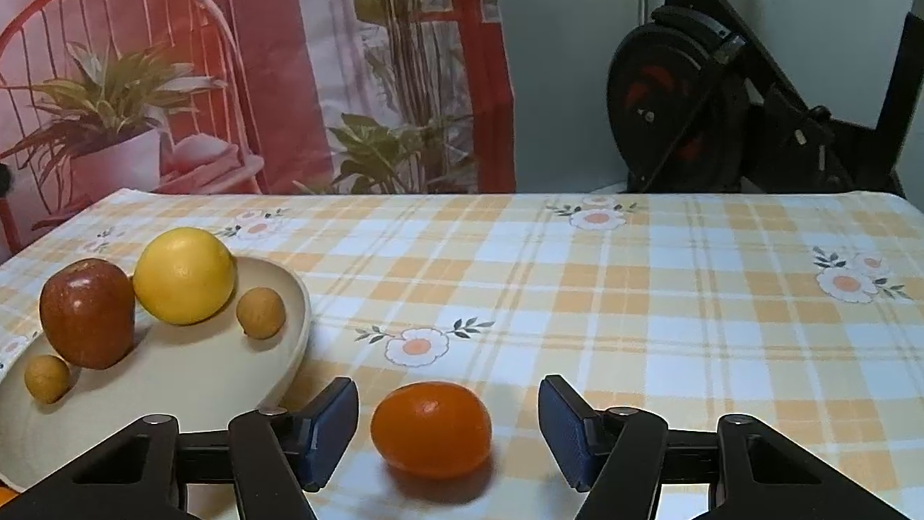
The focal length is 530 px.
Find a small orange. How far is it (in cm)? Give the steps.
Pixel: (431, 428)
Edge pixels: (431, 381), (431, 482)
Apparent span = 482 − 381 = 101 px
Physical span ≈ 3.5 cm
Depth = focal length × physical span / apparent span = 530 × 3.5 / 101 = 18.4 cm
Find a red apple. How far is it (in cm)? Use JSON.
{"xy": [88, 313], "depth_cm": 23.3}
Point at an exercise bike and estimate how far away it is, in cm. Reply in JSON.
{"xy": [756, 65], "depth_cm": 89.6}
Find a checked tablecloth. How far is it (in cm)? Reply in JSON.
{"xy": [682, 306], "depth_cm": 24.6}
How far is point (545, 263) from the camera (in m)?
0.305
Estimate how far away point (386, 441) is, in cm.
17.5
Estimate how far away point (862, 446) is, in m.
0.145
